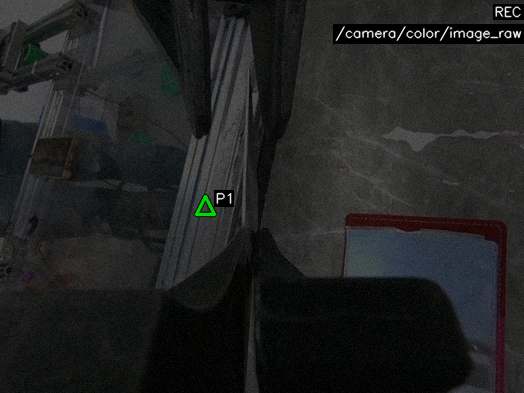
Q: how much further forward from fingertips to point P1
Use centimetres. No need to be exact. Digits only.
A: 13
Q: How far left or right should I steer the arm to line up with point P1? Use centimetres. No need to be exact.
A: left 6
